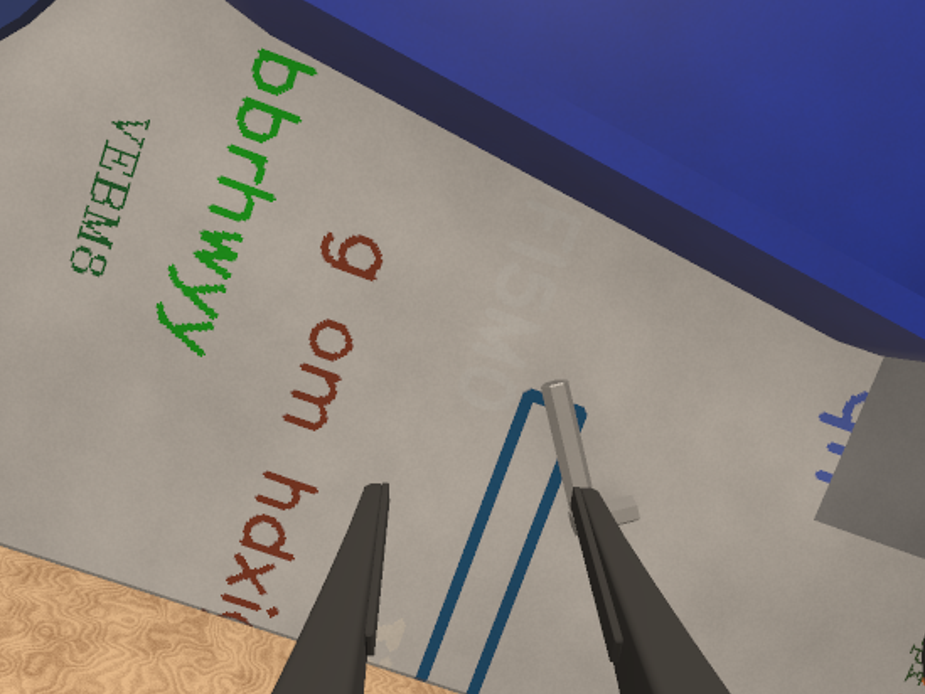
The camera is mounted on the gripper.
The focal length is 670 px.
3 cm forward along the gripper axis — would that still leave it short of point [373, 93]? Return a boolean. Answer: true
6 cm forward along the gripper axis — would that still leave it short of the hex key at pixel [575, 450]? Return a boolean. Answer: false
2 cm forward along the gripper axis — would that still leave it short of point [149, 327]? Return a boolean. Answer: true
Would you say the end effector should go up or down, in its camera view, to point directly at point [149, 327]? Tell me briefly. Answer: Up in the wrist-cam view.
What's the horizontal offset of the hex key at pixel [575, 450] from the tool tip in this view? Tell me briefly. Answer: For the hex key at pixel [575, 450]: 2.5 cm right.
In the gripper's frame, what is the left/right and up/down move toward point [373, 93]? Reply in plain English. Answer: 2.5 cm left and 7.1 cm up to line up with point [373, 93].
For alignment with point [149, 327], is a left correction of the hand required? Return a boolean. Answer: true
